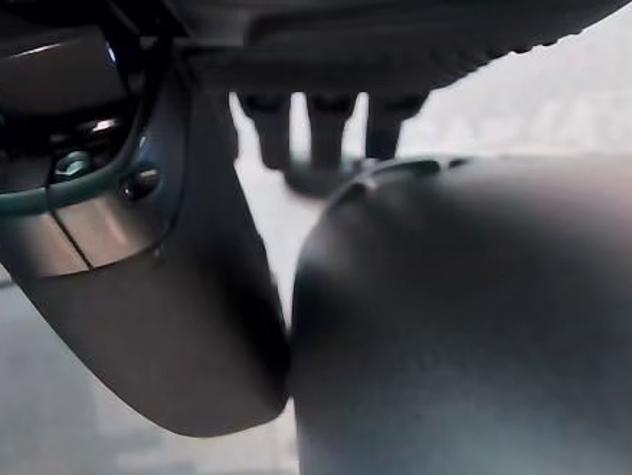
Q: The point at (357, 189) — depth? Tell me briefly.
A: It's 10.4 cm away.
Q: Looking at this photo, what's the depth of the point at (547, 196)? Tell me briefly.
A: About 7.7 cm.
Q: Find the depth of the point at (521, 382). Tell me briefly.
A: Depth: 6.3 cm.
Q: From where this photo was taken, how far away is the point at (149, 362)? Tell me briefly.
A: Maybe 7.1 cm.
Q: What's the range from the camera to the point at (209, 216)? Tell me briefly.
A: Depth: 6.2 cm.
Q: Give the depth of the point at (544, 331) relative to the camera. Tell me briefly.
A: I'd say 6.8 cm.
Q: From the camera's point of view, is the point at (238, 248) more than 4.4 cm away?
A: yep
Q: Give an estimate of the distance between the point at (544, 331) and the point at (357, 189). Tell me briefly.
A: I'd say 5.0 cm.
